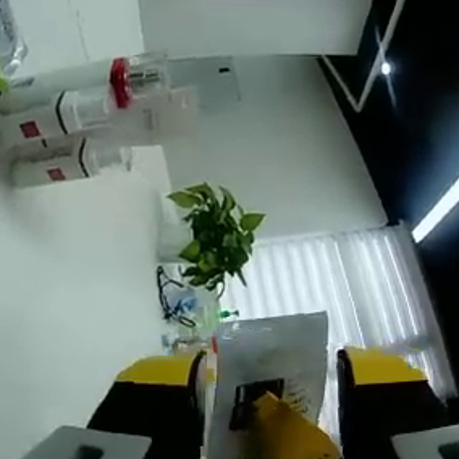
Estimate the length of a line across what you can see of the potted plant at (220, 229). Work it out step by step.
True size: about 33.0 cm
Edge pixels: (213, 187), (228, 275)
Apparent size = sqrt((228 - 213)^2 + (275 - 187)^2) = 89 px
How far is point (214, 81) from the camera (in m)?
3.56
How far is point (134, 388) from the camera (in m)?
0.08
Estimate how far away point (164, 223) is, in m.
1.29
